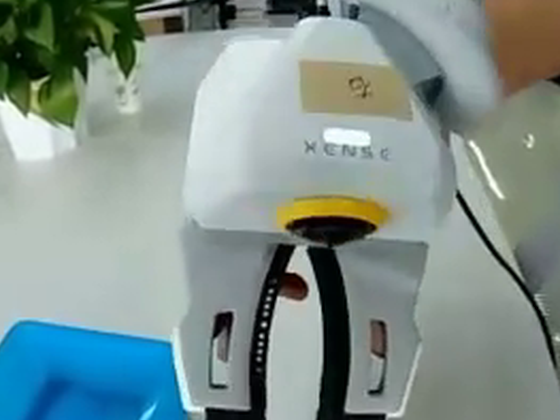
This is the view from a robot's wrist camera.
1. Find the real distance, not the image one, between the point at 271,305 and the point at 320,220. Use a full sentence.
A string stretched from the point at 271,305 to the point at 320,220 would measure 2.4in.
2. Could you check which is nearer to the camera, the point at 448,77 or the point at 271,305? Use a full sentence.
Looking at the point at 448,77 and the point at 271,305, the camera sits closer to the point at 448,77.
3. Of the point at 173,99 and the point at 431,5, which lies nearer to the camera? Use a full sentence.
Depth-wise, of the point at 173,99 and the point at 431,5, the nearer is the point at 431,5.
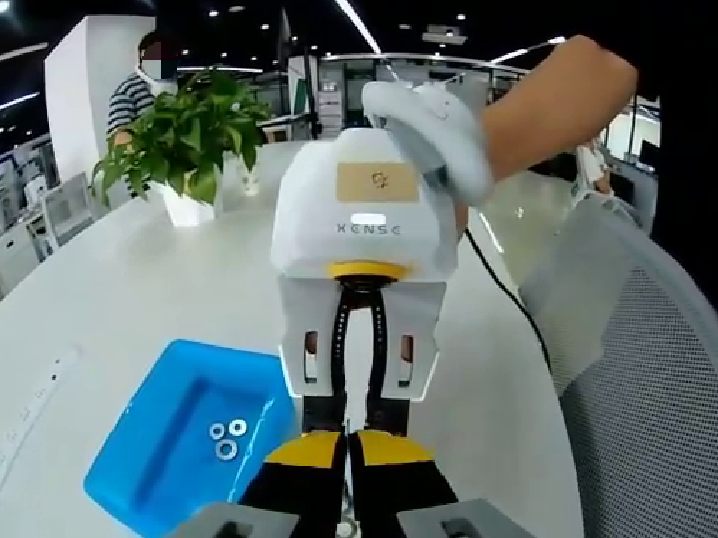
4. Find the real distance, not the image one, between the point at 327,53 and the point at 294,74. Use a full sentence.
A string stretched from the point at 327,53 to the point at 294,74 would measure 185.9in.
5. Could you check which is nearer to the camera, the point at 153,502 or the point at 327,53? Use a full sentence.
Looking at the point at 153,502 and the point at 327,53, the camera sits closer to the point at 153,502.
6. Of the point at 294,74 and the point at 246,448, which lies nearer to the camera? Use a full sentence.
Depth-wise, of the point at 294,74 and the point at 246,448, the nearer is the point at 246,448.
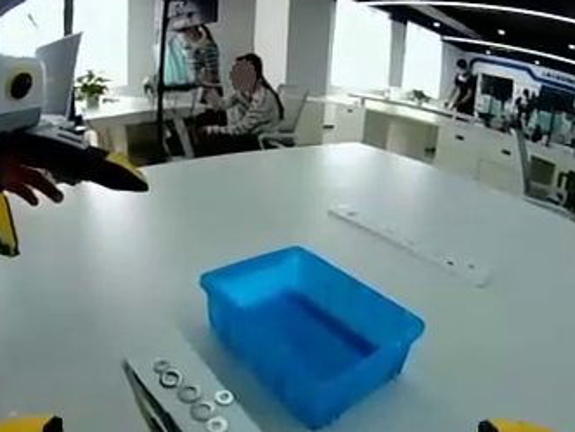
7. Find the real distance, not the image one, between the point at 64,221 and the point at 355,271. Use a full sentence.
A string stretched from the point at 64,221 to the point at 355,271 would measure 18.7in.
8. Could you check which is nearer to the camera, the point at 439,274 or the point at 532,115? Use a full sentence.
Looking at the point at 439,274 and the point at 532,115, the camera sits closer to the point at 439,274.
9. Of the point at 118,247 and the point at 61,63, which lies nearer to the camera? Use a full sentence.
Depth-wise, of the point at 118,247 and the point at 61,63, the nearer is the point at 118,247.
